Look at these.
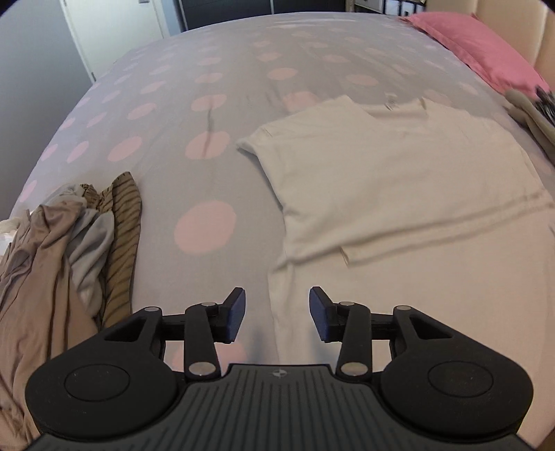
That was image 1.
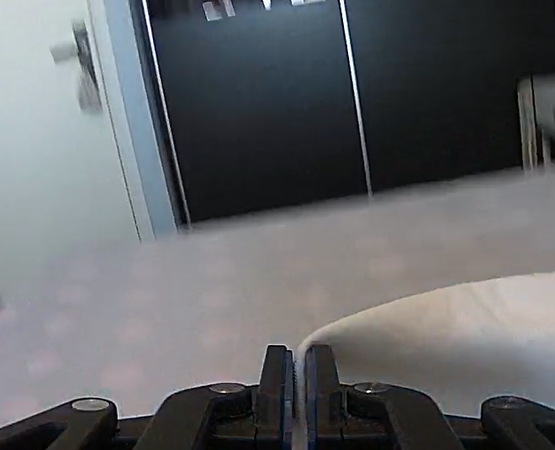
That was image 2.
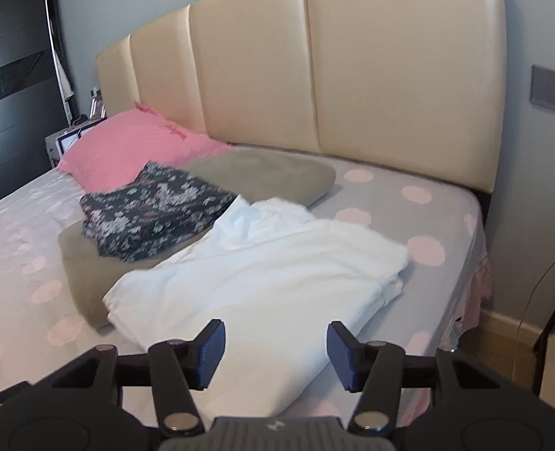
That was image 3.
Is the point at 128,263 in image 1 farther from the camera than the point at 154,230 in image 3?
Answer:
No.
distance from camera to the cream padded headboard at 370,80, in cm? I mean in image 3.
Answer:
70.9 cm.
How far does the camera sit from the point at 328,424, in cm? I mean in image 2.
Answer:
10.3 cm.
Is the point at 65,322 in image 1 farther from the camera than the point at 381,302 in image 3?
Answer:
No.
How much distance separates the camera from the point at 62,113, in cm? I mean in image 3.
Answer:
208.9 cm.
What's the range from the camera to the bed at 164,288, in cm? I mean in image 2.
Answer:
132.9 cm.
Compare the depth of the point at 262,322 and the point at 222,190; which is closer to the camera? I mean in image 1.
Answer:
The point at 262,322.
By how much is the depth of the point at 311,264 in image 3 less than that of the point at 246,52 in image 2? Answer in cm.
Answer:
198.3 cm.
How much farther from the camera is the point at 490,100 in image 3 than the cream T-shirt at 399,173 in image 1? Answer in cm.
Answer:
24.4 cm.
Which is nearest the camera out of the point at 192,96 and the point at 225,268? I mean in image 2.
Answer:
The point at 225,268.
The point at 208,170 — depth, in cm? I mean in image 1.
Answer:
33.4 cm.
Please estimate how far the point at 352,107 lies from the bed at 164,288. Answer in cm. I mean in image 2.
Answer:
138.9 cm.
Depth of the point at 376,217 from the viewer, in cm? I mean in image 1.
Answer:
26.4 cm.
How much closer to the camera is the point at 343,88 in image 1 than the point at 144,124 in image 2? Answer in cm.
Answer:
196.7 cm.
